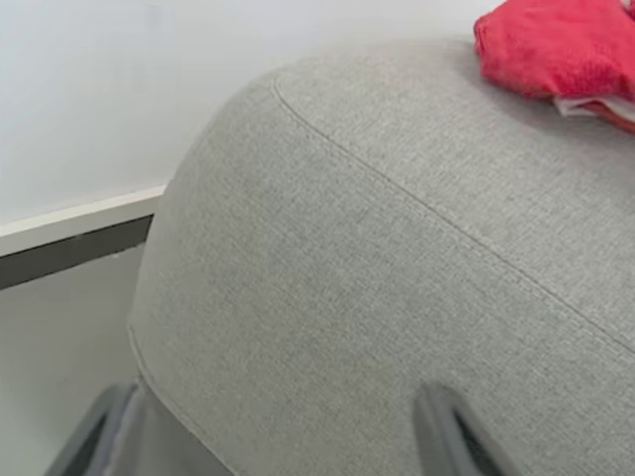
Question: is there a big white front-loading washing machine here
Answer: nope

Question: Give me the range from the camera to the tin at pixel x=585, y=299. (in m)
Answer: no tin visible

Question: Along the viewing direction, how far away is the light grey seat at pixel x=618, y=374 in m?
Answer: 0.293

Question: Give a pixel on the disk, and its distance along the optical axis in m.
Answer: no disk in this image

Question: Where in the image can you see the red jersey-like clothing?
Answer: x=601, y=42

